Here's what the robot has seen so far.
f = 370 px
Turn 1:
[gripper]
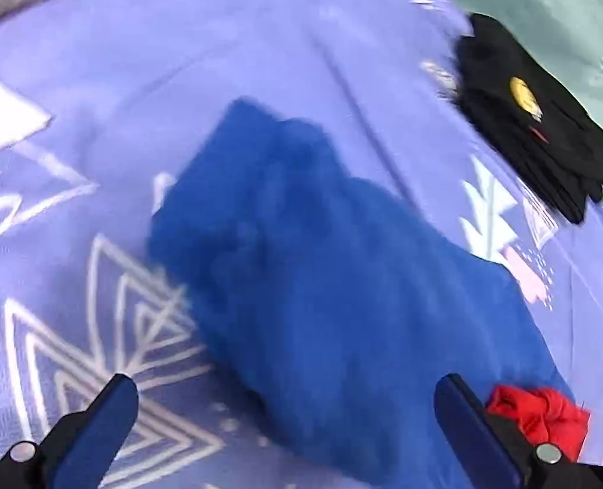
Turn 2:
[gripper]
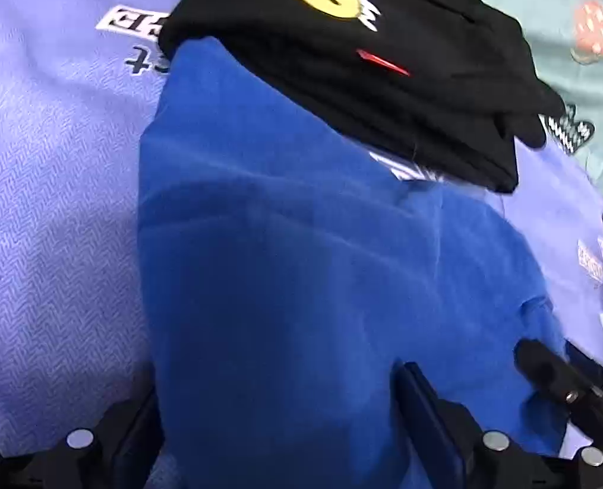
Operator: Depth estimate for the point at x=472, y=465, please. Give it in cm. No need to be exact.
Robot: Around 7 centimetres.
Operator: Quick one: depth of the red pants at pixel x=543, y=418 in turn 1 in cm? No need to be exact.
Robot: About 22 centimetres.
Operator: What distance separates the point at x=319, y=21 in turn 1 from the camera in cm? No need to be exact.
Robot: Around 32 centimetres.
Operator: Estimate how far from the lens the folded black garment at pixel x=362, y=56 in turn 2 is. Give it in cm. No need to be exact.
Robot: Estimated at 14 centimetres.
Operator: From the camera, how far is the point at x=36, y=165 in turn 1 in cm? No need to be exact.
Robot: It's roughly 15 centimetres from the lens.
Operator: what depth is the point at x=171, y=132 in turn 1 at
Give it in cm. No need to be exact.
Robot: Approximately 20 centimetres.
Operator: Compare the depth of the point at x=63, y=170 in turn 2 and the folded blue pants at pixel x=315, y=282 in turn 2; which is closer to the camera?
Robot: The folded blue pants at pixel x=315, y=282 in turn 2 is closest.
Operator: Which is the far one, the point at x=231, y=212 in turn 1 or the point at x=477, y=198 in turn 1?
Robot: It would be the point at x=477, y=198 in turn 1.
